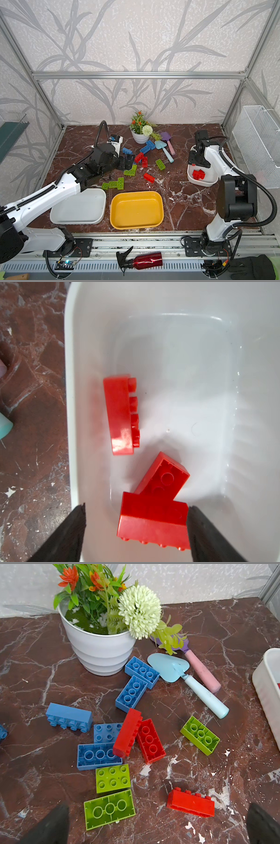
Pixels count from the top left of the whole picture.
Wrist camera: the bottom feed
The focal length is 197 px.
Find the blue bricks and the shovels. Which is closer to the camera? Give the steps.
Blue bricks: at (69, 717), depth ≈ 30.0 cm
Shovels: at (169, 667), depth ≈ 39.7 cm
Comparison: 30.0 < 39.7
Closer: blue bricks
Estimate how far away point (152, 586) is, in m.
0.508
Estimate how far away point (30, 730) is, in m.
0.310
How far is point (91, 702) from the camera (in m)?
0.353
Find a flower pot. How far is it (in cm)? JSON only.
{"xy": [101, 651], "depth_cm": 30.8}
